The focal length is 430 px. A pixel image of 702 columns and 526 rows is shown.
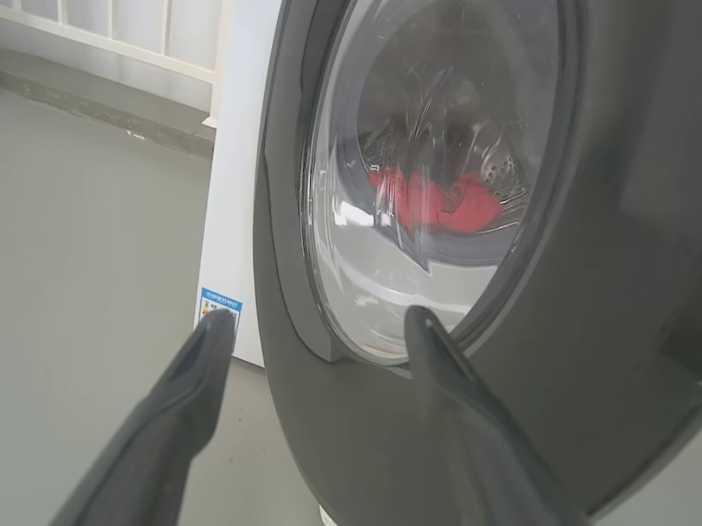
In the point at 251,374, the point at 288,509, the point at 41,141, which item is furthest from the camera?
the point at 41,141

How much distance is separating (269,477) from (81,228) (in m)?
0.72

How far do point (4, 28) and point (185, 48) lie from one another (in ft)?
2.35

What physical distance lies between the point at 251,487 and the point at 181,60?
1.34 m

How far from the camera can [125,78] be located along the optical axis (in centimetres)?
147.9

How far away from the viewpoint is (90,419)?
561 mm

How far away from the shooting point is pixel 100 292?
2.537ft

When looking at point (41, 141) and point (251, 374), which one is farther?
point (41, 141)

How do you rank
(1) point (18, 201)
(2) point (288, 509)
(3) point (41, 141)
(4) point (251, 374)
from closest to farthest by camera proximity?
(2) point (288, 509) < (4) point (251, 374) < (1) point (18, 201) < (3) point (41, 141)

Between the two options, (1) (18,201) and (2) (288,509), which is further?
(1) (18,201)

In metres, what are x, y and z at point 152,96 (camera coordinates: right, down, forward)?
(-0.706, -0.593, 1.498)

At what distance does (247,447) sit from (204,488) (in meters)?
0.09

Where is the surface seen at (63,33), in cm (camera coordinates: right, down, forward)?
(-95.3, -76.7, 136.1)

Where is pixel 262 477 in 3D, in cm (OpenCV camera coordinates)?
(-12.1, 29.7, 56.9)

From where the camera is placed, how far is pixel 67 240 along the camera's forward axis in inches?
34.41

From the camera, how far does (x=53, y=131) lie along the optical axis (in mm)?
1297

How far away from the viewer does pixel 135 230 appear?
97.5cm

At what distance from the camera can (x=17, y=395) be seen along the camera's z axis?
0.55m

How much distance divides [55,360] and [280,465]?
15.12 inches

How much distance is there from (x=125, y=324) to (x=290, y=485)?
1.327 ft

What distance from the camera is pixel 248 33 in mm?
475

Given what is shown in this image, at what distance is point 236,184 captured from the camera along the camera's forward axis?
1.830ft

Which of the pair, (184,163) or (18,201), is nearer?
(18,201)
